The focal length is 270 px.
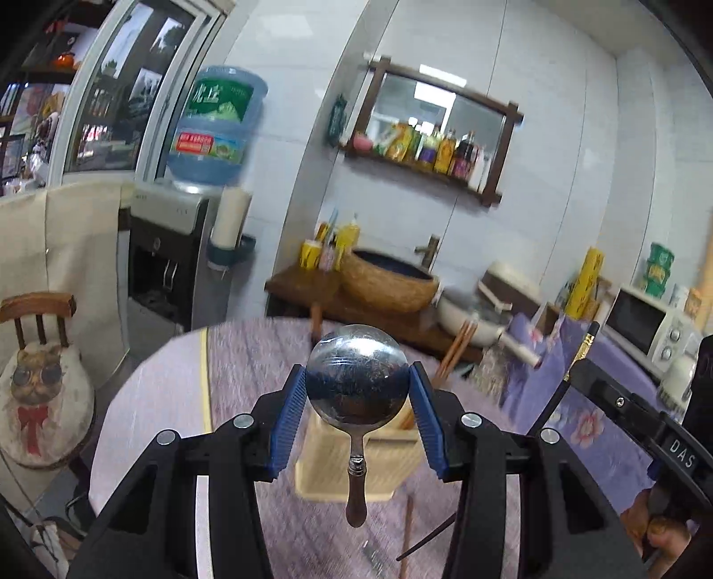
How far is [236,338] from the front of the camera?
536 millimetres

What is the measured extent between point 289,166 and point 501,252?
1.033 meters

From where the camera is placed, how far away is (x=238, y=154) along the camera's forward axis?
0.720 metres

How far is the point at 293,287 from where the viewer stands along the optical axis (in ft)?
2.988

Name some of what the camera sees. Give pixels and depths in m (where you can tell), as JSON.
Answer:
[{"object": "spoon", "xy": [358, 389], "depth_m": 0.109}, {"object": "table", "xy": [250, 356], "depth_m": 0.499}, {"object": "caddy", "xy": [346, 463]}]

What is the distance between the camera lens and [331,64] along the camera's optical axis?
2.242 feet

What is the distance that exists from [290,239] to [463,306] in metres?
0.675

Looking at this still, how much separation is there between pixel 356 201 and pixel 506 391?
1027 mm

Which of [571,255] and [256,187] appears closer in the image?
[256,187]

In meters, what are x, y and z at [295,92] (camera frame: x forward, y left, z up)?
(0.731, 0.214, 0.714)

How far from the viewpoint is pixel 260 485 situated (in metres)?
0.268

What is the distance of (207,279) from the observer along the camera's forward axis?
2.581 ft

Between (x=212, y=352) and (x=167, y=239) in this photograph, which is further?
(x=167, y=239)

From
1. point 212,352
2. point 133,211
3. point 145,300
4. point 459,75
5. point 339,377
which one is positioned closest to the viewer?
point 339,377

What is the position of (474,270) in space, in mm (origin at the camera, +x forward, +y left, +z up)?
(1247, -573, 142)

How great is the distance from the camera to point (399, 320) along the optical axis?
92.4 centimetres

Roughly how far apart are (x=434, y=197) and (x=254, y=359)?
1.051 meters

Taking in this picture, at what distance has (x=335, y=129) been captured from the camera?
867mm
